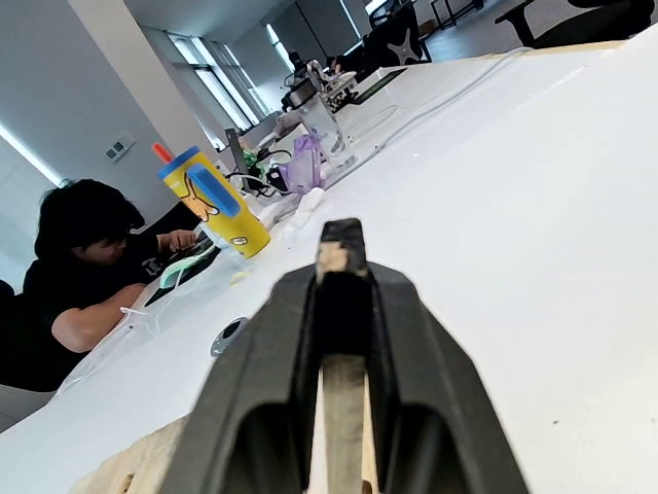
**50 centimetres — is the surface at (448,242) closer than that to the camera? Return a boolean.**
true

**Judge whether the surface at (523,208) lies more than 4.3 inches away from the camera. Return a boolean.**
true

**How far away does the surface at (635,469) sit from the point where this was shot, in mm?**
The camera is 112 millimetres from the surface at (635,469).

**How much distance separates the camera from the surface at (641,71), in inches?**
The depth is 11.6 inches.

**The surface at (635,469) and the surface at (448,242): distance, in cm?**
~19.1 centimetres

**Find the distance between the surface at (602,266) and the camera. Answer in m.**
Its depth is about 0.179 metres.

